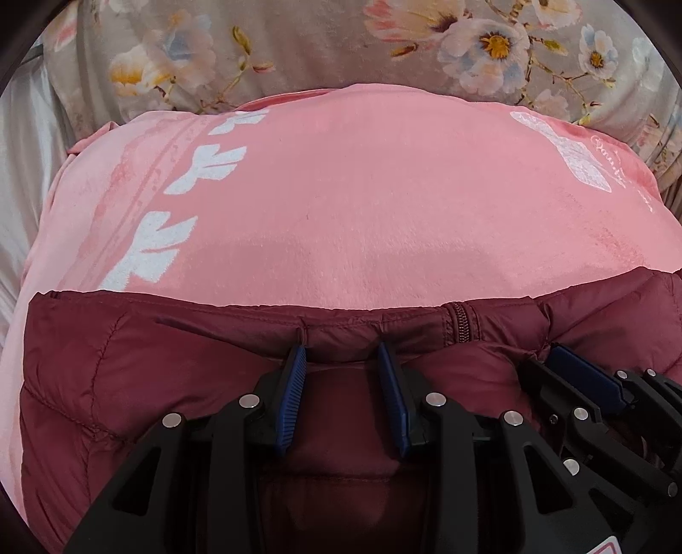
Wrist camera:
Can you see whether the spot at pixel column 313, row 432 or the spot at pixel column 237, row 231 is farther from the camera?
The spot at pixel column 237, row 231

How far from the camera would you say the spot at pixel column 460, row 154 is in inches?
10.1 inches

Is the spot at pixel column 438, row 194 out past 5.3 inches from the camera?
Yes

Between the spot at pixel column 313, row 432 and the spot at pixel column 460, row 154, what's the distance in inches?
12.0 inches

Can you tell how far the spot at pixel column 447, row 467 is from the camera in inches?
1.9 inches

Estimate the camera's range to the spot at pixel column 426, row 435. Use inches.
2.5 inches

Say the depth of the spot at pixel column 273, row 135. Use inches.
12.3 inches

